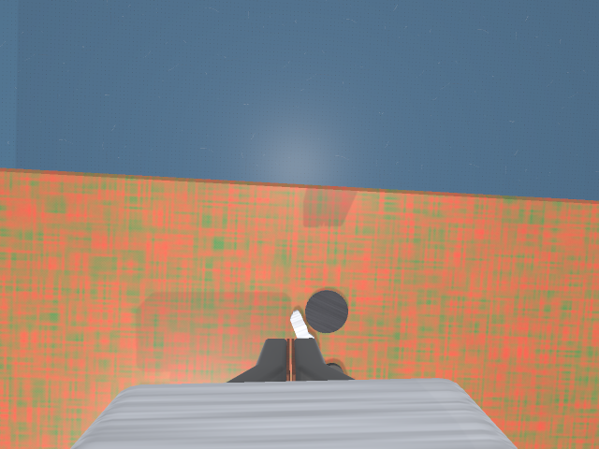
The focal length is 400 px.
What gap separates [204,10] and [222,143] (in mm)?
307

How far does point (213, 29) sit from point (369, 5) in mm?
370

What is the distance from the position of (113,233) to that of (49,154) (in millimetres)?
879

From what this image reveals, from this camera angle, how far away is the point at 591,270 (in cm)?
22.1

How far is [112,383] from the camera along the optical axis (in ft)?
0.689

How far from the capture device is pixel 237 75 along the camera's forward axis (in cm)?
93.4

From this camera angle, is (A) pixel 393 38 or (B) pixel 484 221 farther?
(A) pixel 393 38

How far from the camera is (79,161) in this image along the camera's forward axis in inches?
36.44

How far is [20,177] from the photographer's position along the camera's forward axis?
20.2cm

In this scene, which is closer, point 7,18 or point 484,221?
point 484,221

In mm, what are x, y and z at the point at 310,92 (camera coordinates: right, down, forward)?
(26, -314, 945)

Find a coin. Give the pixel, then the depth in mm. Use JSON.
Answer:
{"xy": [327, 311], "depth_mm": 212}

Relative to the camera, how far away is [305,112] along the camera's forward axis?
3.107 feet

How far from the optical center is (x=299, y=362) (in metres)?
0.129

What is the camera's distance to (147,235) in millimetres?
207

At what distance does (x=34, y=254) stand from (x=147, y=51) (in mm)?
856

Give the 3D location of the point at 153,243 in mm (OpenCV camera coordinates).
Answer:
(-76, 10, 207)
